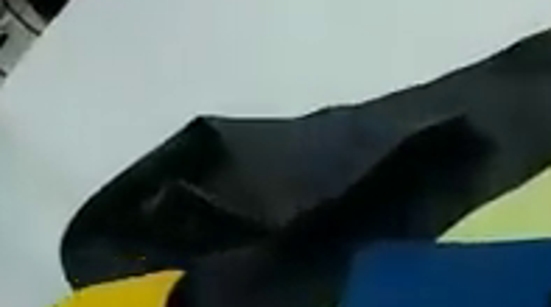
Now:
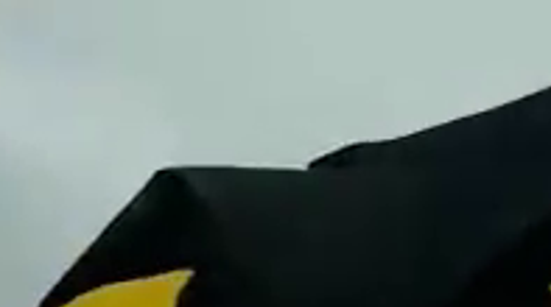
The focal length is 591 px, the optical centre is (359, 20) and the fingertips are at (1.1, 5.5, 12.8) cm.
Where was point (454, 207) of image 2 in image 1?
[376, 135]
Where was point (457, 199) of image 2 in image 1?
[380, 132]
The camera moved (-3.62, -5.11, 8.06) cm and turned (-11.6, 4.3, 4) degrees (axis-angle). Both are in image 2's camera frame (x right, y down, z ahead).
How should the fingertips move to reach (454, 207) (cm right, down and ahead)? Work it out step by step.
Same point in image 1: (376, 135)
Lens distortion: small
Without the rotation = (376, 135) rotated by (11.6, -4.3, -4) degrees = (335, 14)
Disparity in y = 14 - 207 = -193 px
Pixels from centre = 14 - 20 = -6 px
Depth = (focal length · move down - pixels from centre · move ahead) / disparity = (591 · (-5.11) - (-6) · 8.06) / (-193) = (-3020.01 - (-48.36)) / (-193) = -2971.65 / (-193) = 15.4 cm
Right of the camera ≈ 2.6 cm
Down from the camera ≈ 5.1 cm
Offset = (right, down, depth) - fingertips = (2.6, 5.1, 15.4) - (1.1, 5.5, 12.8) = (1.5, -0.4, 2.6) cm
If I closed now, would that point be between the fingertips? no
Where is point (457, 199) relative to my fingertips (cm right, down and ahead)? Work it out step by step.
Same point in image 1: (380, 132)
Lens distortion: small
Without the rotation = (380, 132) rotated by (11.6, -4.3, -4) degrees = (339, 11)
Disparity in y = 11 - 199 = -188 px
Pixels from centre = 11 - 20 = -9 px
Depth = (focal length · move down - pixels from centre · move ahead) / disparity = (591 · (-5.11) - (-9) · 8.06) / (-188) = (-3020.01 - (-72.54)) / (-188) = -2947.47 / (-188) = 15.7 cm
Right of the camera ≈ 2.7 cm
Down from the camera ≈ 5.0 cm
Offset = (right, down, depth) - fingertips = (2.7, 5.0, 15.7) - (1.1, 5.5, 12.8) = (1.6, -0.5, 2.9) cm
If I closed now, would that point be between the fingertips? no
